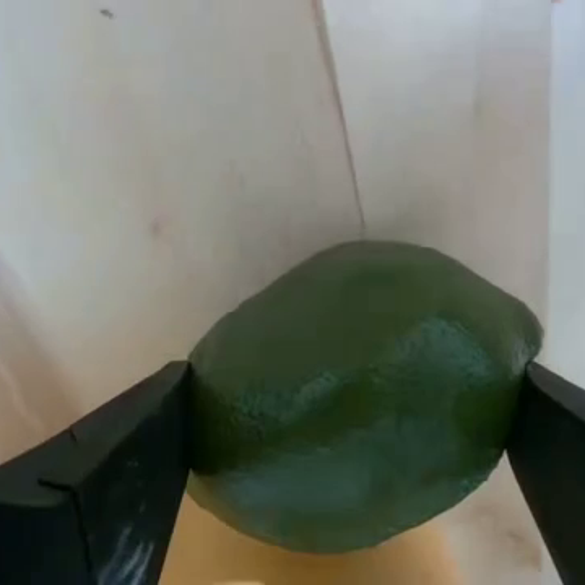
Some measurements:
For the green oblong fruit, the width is 6 centimetres.
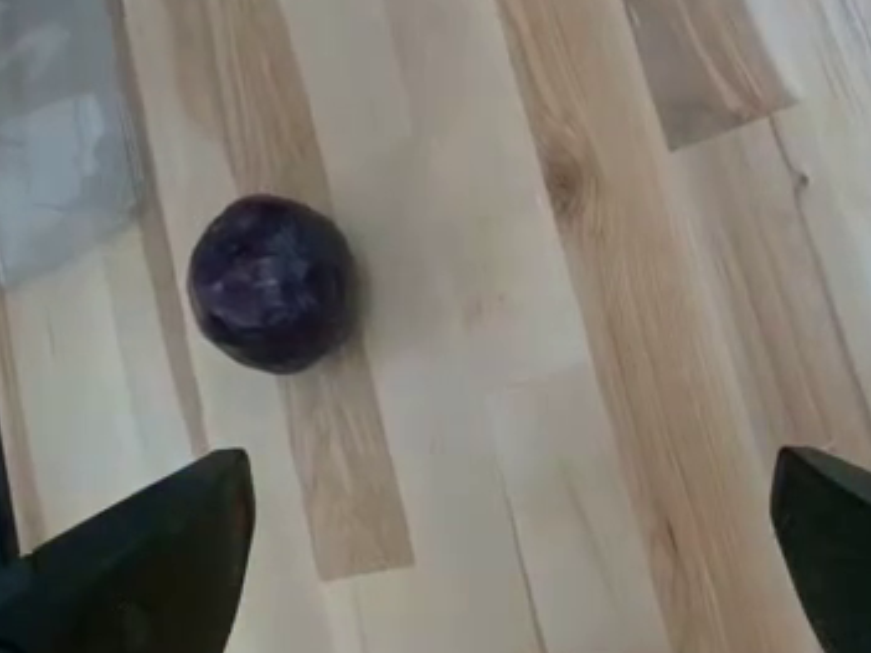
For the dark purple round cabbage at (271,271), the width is 6 centimetres.
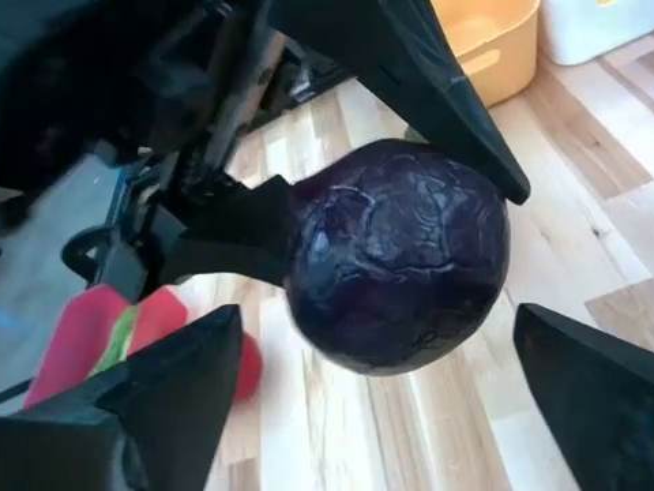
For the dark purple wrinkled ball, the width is 5 centimetres.
